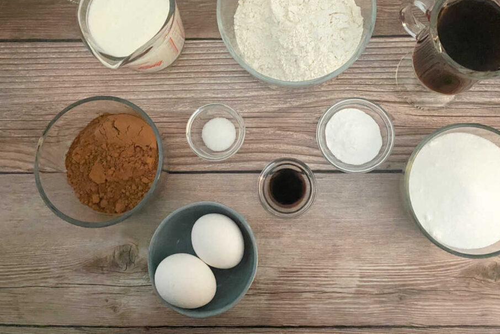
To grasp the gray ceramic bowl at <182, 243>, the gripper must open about 10.3 centimeters.
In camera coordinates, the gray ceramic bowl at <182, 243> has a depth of 54.0 centimeters.
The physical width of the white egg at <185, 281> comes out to 4.7 centimeters.
